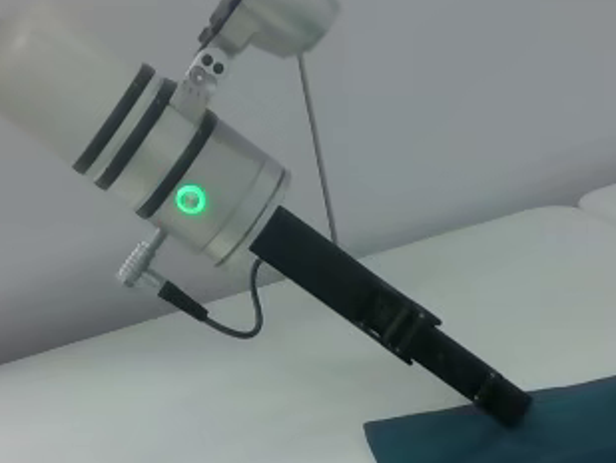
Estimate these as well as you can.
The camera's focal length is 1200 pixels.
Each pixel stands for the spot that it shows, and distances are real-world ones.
**Question:** What's the spatial distance between point (601,30) and point (415,436)? A rough figure will do.
**Answer:** 43 cm.

**Question:** How far from the camera would you say point (268,210) is? A rough figure will do.
**Answer:** 54 cm.

**Question:** distance from camera to point (294,418)? A rough figure will do.
**Answer:** 65 cm.

**Question:** closest to cam between point (120,450) and point (601,30)?
**Answer:** Point (120,450).

**Question:** Along the viewing direction, how far away is point (66,306)? A rough figure will do.
**Answer:** 84 cm.

**Question:** What distance is there between point (268,210) and point (120,450)? A rough figure will do.
**Answer:** 19 cm.

**Question:** Point (561,58) — depth? A rough figure will do.
**Answer:** 90 cm.

**Question:** Find the distance between point (415,436) and the camera. A rough figure will do.
**Answer:** 60 cm.

